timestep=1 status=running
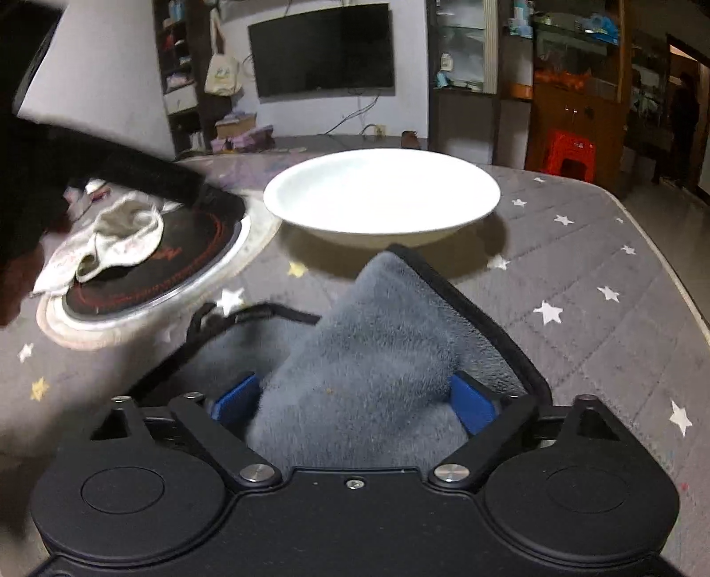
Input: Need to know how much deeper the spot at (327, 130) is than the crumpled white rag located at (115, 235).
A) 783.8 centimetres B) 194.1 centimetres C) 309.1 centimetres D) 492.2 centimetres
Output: B)
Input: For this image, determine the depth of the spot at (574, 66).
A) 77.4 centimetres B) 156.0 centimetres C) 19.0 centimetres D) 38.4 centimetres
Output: B)
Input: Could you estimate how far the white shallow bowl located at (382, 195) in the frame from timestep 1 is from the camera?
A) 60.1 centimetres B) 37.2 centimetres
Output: B)
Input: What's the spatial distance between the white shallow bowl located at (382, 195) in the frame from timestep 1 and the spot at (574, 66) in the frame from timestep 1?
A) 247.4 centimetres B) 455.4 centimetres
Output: A)
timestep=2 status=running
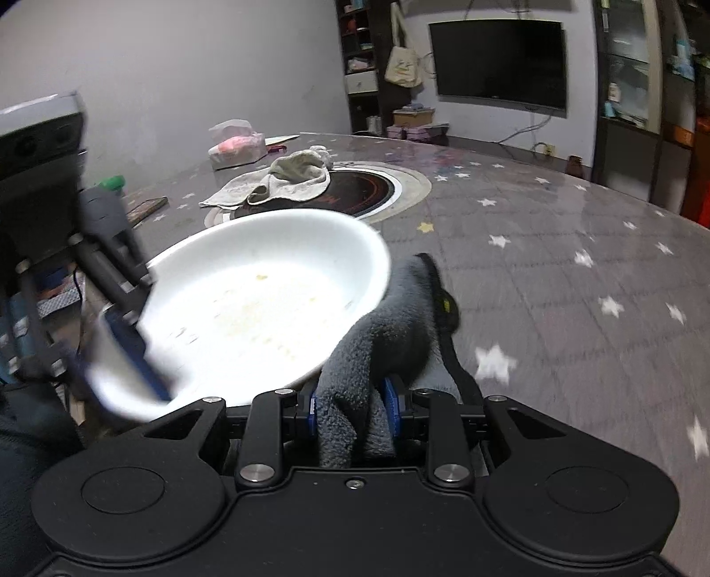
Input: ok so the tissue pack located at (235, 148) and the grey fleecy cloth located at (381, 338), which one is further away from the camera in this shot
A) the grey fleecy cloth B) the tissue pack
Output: B)
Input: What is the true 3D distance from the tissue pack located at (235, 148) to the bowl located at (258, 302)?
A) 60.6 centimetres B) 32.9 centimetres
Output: A)
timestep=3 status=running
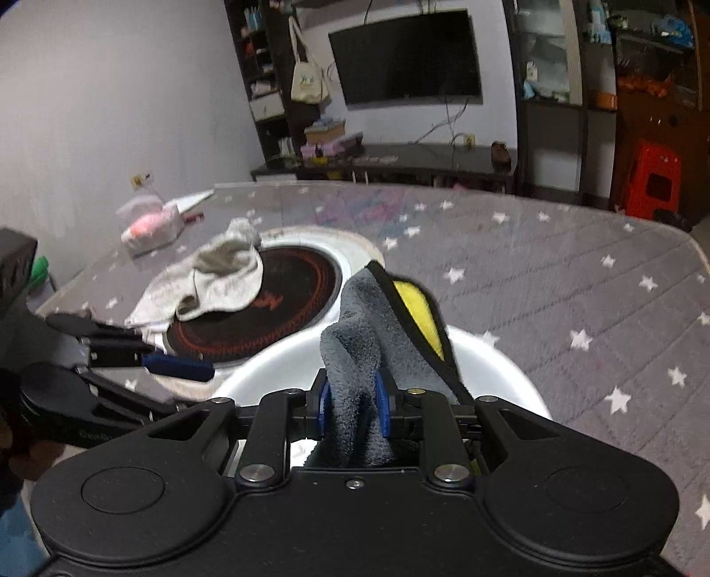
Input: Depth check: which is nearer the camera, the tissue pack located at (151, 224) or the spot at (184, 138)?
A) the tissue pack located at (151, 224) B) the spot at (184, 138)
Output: A)
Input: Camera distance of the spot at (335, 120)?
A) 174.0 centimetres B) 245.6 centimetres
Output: B)
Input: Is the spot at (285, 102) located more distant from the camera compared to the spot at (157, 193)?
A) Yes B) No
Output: A)
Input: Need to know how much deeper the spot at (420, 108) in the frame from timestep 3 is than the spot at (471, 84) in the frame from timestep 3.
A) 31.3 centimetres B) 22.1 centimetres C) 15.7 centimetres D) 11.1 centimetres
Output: A)
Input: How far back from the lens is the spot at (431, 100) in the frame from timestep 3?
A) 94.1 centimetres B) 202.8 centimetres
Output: B)
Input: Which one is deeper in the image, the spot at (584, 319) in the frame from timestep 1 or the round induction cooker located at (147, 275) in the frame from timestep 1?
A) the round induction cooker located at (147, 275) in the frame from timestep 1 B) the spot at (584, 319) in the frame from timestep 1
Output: A)
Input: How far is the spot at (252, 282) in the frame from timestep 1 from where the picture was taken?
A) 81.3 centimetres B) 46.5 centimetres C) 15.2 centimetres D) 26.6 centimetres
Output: D)
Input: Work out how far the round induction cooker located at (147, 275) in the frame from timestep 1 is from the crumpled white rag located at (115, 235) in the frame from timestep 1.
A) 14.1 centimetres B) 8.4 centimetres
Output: A)
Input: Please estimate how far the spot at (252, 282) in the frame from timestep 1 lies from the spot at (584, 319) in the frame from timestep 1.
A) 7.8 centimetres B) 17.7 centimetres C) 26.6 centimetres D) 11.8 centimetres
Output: C)
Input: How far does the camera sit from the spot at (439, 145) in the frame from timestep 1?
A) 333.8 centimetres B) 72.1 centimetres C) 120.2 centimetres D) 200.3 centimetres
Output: D)
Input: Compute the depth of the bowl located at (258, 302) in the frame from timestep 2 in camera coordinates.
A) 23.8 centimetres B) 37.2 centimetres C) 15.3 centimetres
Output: A)
